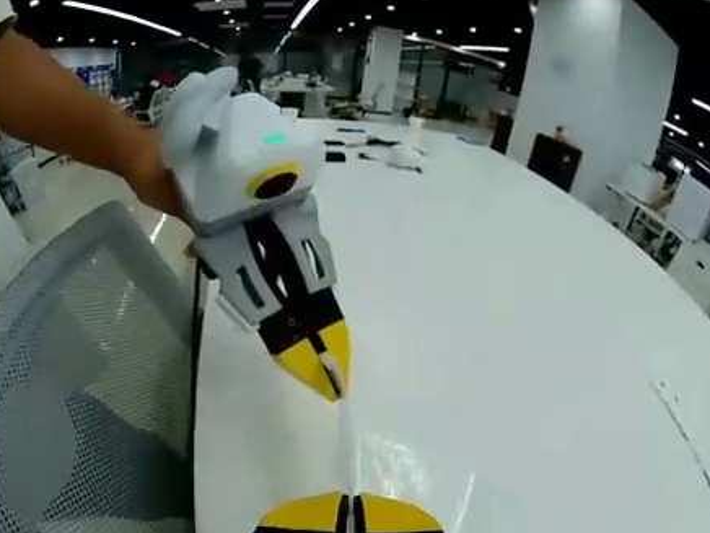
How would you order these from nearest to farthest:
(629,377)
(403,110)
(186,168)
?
1. (186,168)
2. (629,377)
3. (403,110)

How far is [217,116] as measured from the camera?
151 millimetres

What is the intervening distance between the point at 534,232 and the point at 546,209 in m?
0.26

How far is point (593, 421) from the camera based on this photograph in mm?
287

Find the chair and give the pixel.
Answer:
[52, 463]

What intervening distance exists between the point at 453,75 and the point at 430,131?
435.0cm

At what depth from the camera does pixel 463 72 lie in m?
4.93

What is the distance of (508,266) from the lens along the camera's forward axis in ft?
1.79

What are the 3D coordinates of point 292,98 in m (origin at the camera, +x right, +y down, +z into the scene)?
(-0.914, -2.590, 4.745)

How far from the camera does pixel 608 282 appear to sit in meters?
0.59

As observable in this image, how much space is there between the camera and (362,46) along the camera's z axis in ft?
16.74

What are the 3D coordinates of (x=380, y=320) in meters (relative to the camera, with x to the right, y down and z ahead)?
(0.028, 0.060, 0.382)

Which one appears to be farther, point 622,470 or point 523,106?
point 523,106

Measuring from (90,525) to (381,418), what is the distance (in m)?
0.24

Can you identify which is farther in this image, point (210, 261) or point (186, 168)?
point (210, 261)

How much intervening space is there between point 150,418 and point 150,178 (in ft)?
0.64

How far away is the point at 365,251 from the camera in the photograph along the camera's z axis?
50.6 centimetres

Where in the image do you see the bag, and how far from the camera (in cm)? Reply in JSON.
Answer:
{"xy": [378, 463], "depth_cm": 23.6}

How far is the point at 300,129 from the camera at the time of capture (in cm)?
16.3
